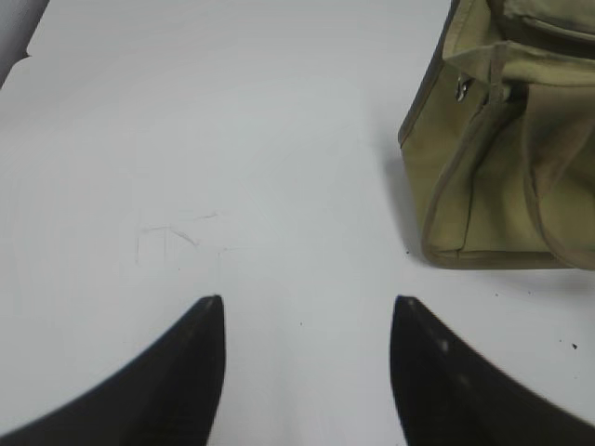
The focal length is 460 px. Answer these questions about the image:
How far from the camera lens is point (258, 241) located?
0.387 meters

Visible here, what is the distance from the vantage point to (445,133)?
0.374m

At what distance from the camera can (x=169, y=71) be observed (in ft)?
1.796

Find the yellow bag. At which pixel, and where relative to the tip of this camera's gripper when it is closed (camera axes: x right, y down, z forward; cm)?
(502, 150), offset (13.4, -7.4, 18.8)

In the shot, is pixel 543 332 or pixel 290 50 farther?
pixel 290 50

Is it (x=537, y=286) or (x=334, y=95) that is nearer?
(x=537, y=286)

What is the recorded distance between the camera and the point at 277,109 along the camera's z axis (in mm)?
508

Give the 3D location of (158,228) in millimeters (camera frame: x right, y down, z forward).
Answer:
(-119, 17, 391)

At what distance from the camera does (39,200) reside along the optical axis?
40.6 centimetres

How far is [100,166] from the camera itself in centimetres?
43.6

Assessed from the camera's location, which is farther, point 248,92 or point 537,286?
point 248,92

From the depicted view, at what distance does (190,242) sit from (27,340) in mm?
132

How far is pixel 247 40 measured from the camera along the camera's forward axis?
23.68 inches

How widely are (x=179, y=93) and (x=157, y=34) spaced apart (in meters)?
0.136

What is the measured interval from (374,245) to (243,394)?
0.160m

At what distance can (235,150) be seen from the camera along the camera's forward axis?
0.460 metres

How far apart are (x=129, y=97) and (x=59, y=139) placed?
9.1cm

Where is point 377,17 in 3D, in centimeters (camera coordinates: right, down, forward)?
(11.5, -27.3, 65.9)
